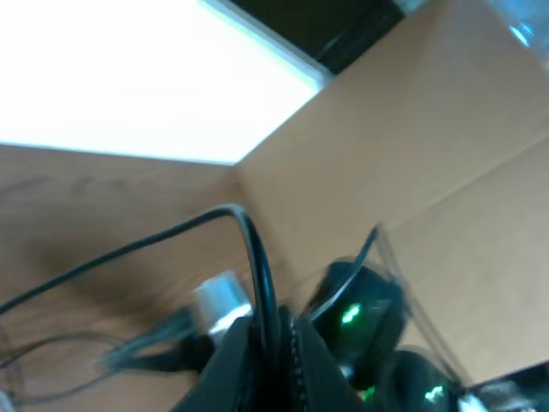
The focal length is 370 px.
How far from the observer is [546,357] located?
788 millimetres

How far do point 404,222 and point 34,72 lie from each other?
0.81 m

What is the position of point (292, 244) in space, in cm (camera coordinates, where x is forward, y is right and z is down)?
(108.2, 5.1, 11.1)

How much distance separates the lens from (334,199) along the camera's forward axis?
1010 millimetres

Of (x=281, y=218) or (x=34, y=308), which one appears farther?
(x=281, y=218)

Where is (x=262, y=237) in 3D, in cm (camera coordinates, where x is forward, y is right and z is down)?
(106.2, -3.4, 9.0)

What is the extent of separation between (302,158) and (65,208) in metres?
0.62

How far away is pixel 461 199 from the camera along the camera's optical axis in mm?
855

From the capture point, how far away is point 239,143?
1.06m

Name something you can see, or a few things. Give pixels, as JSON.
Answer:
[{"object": "black cable", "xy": [256, 262]}]

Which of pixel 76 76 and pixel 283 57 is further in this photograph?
pixel 283 57

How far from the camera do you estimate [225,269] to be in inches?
34.13

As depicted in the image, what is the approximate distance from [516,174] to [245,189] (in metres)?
0.70

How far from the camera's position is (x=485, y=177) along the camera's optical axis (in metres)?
0.83

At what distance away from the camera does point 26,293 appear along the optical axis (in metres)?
0.51

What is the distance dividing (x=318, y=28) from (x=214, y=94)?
0.28 m

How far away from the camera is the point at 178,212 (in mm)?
850
